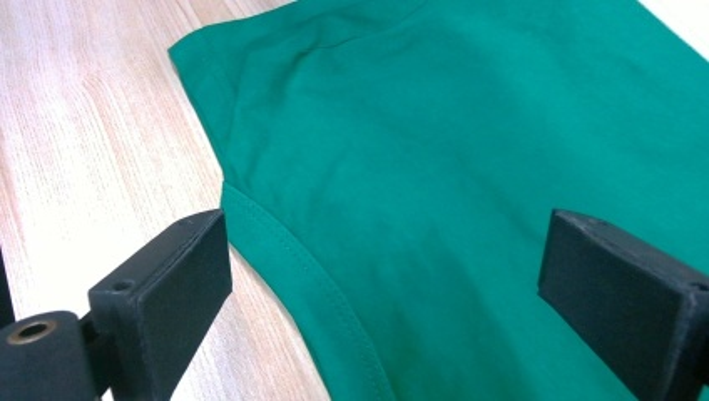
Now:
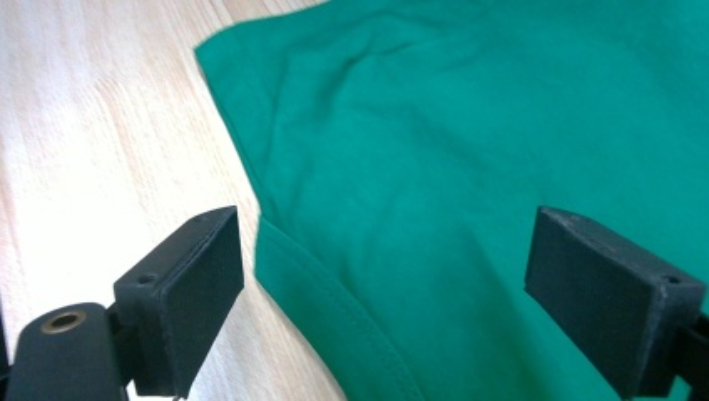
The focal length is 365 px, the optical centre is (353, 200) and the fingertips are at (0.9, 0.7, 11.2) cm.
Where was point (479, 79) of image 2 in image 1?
[409, 65]
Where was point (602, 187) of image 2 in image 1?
[510, 148]
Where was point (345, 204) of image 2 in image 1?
[294, 169]
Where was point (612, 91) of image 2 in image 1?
[521, 70]
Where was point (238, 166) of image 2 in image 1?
[206, 144]
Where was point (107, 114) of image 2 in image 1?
[93, 107]
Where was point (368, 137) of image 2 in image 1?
[315, 116]
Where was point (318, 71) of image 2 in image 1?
[273, 63]
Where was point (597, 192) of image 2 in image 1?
[505, 152]
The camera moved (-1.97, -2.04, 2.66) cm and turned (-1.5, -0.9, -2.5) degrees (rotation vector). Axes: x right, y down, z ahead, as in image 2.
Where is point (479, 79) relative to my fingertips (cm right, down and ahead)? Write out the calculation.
Match in image 1: (409, 65)
Lens distortion: small
With the camera's turn undone = (409, 65) rotated by (1.5, 0.9, 2.5) degrees = (422, 56)
Disparity in x = 422 - 479 = -57 px
Pixels from centre = 422 - 353 = 69 px
Depth = (focal length * move right - pixels from centre * move ahead) / disparity = (365 * (-1.97) - 69 * 2.66) / (-57) = (-719.05 - 183.54) / (-57) = -902.59 / (-57) = 15.8 cm
Right of the camera = (x - centre x) * depth / focal length = (479 - 353) * 15.8 / 365 = 5.5 cm
Down from the camera = (y - centre y) * depth / focal length = (79 - 200) * 15.8 / 365 = -5.2 cm
Offset = (right, down, depth) - fingertips = (5.5, -5.2, 15.8) - (0.9, 0.7, 11.2) = (4.6, -5.9, 4.6) cm
Between the fingers? no
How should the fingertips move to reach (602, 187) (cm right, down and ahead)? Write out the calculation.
Match in image 1: (510, 148)
Lens distortion: small
With the camera's turn undone = (510, 148) rotated by (1.5, 0.9, 2.5) degrees = (520, 145)
Disparity in x = 520 - 602 = -82 px
Pixels from centre = 520 - 353 = 167 px
Depth = (focal length * move right - pixels from centre * move ahead) / disparity = (365 * (-1.97) - 167 * 2.66) / (-82) = (-719.05 - 444.22) / (-82) = -1163.27 / (-82) = 14.2 cm
Right of the camera = (x - centre x) * depth / focal length = (602 - 353) * 14.2 / 365 = 9.7 cm
Down from the camera = (y - centre y) * depth / focal length = (187 - 200) * 14.2 / 365 = -0.5 cm
Offset = (right, down, depth) - fingertips = (9.7, -0.5, 14.2) - (0.9, 0.7, 11.2) = (8.8, -1.2, 3.0) cm
Between the fingers? no
